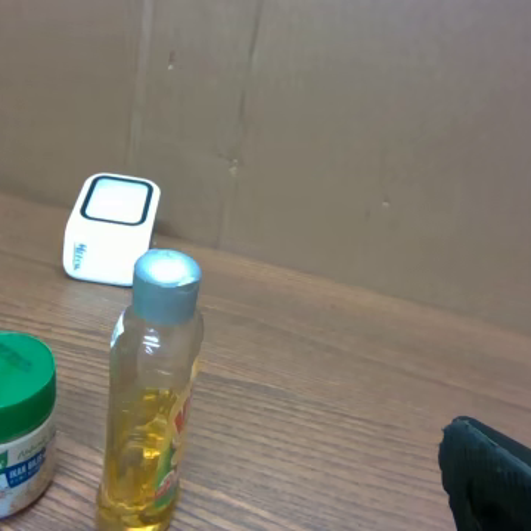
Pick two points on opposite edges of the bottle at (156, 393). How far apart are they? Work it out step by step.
True size ≈ 3.9 cm
Opposite edges: (110, 386), (189, 398)
Size in the image = sqrt((189 - 110)^2 + (398 - 386)^2) = 80 px
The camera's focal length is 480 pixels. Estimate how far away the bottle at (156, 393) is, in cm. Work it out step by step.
Distance = focal length * true size / size in the image = 480 * 3.9 / 80 = 23.4 cm
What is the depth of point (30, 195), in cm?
73.1
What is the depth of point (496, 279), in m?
0.570
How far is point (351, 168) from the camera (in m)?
0.574
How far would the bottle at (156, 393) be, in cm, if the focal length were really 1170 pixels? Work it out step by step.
Distance = focal length * true size / size in the image = 1170 * 3.9 / 80 = 57.0 cm
